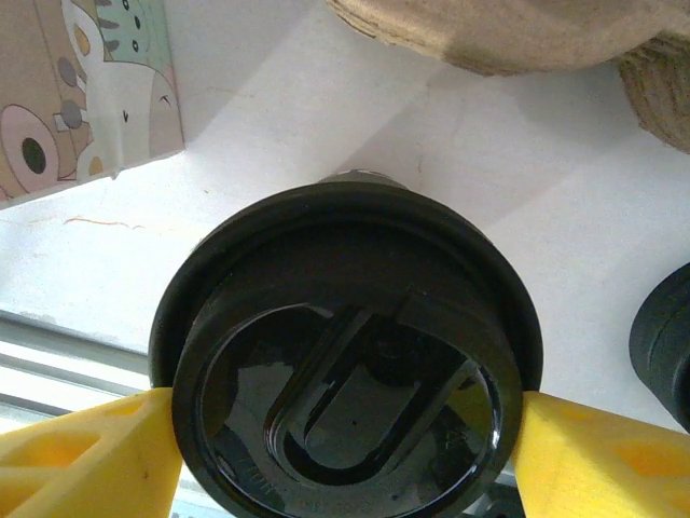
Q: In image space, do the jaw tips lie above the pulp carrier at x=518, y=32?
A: no
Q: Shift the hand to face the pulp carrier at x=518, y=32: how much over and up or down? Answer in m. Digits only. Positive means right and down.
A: +0.038, -0.075
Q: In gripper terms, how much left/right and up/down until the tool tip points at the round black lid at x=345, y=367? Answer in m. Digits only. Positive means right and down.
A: -0.001, -0.015
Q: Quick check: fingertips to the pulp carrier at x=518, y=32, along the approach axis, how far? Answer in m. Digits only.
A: 0.040
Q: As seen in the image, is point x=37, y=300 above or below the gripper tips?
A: above
